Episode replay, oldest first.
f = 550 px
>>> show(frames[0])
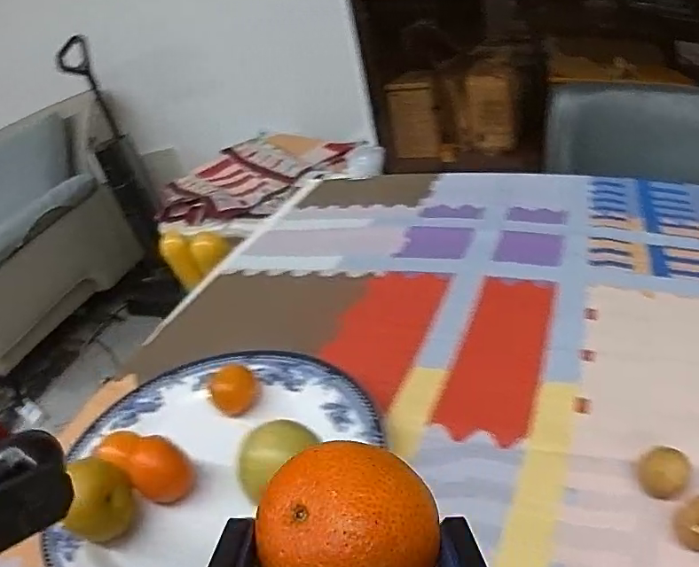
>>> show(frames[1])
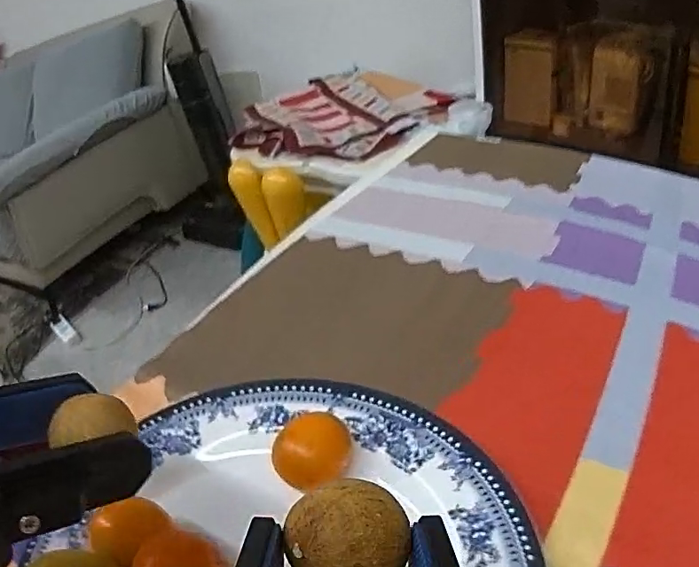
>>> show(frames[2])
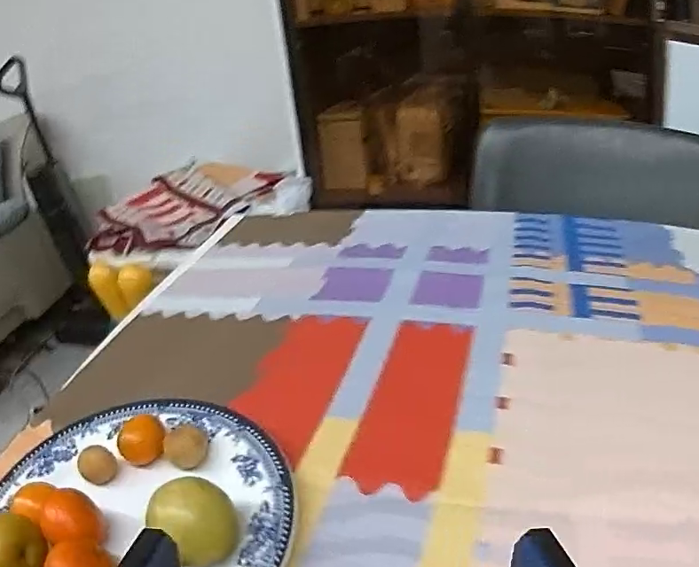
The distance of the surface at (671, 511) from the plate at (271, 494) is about 0.7 ft.
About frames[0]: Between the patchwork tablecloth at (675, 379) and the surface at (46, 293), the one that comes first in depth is the patchwork tablecloth at (675, 379).
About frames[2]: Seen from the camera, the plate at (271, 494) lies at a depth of 0.9 ft.
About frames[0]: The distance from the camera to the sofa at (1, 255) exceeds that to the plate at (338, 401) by 4.0 ft.
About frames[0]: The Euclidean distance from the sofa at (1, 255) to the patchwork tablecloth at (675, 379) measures 6.0 ft.
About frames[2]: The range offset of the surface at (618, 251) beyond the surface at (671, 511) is 0.9 ft.
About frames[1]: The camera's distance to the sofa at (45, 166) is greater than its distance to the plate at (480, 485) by 4.1 ft.
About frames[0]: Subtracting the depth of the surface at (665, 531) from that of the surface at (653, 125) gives 1.3 ft.
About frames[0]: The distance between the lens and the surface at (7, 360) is 5.4 ft.
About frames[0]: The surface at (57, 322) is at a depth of 6.1 ft.
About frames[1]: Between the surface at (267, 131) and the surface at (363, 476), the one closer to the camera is the surface at (363, 476).
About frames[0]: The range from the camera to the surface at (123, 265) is 7.1 ft.
